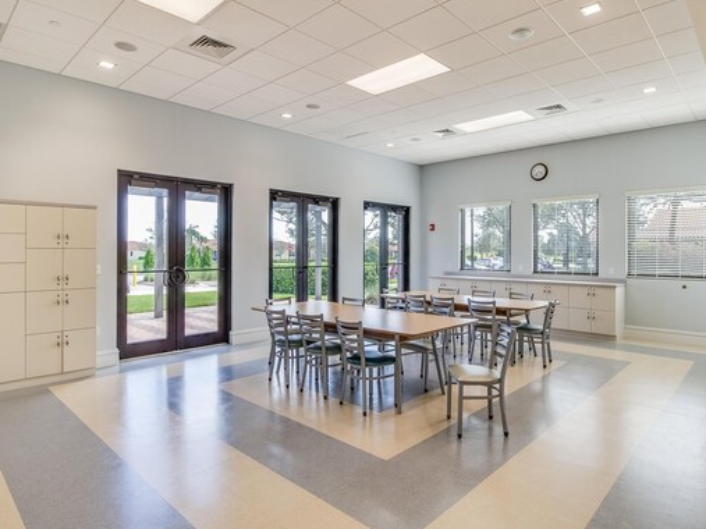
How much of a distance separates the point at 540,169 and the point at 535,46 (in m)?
4.54

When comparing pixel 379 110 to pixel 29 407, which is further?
pixel 379 110

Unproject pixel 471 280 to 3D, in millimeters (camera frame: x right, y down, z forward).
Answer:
(2373, 317, 8950)

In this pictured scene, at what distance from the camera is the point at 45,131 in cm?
523

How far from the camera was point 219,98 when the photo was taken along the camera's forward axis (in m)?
6.04

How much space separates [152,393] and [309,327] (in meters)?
1.74

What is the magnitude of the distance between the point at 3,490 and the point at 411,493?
98.6 inches

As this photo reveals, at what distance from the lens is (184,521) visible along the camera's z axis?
8.14ft

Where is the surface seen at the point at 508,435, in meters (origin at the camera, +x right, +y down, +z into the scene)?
(1.24, 1.36, 3.57)

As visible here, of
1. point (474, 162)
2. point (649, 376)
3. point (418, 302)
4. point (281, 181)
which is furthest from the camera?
point (474, 162)

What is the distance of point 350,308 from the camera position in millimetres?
5623

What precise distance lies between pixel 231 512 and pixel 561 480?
2.04 meters

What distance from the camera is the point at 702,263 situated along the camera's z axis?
6.87m

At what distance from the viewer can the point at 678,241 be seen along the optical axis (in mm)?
7074

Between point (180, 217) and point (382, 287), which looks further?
point (382, 287)

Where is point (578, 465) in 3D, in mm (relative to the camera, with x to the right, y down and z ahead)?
(1542, 1373, 3058)

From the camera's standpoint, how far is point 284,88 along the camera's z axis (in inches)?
220

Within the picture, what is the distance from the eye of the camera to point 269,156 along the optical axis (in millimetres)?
7430

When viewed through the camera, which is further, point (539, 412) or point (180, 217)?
point (180, 217)

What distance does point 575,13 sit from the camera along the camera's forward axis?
146 inches

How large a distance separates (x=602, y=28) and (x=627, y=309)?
516 centimetres

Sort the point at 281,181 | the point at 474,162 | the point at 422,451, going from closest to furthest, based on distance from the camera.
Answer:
the point at 422,451 < the point at 281,181 < the point at 474,162

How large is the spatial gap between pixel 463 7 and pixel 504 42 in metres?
0.81
